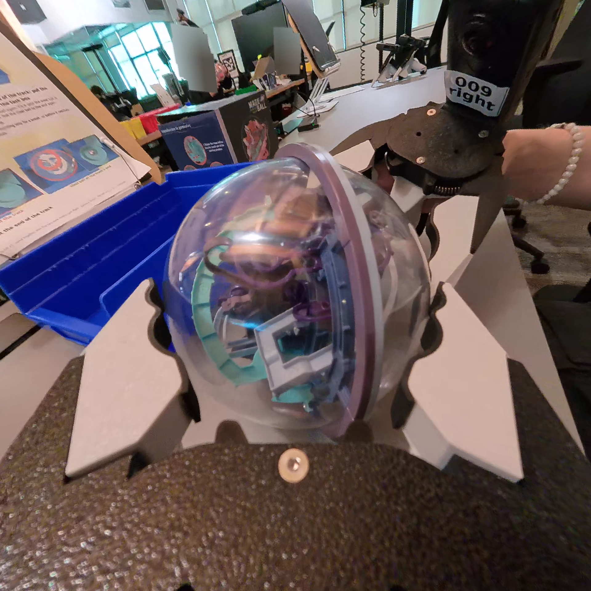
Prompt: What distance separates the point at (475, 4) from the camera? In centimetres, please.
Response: It's roughly 11 centimetres from the lens.

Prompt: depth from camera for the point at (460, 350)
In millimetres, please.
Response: 82 millimetres, roughly.

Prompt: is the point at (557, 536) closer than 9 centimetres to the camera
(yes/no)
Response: yes

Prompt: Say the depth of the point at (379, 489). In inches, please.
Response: 2 inches from the camera.

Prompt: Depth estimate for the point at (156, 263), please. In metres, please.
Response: It's roughly 0.22 metres from the lens.

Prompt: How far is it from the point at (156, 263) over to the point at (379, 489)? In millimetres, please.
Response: Best guess: 233 millimetres.

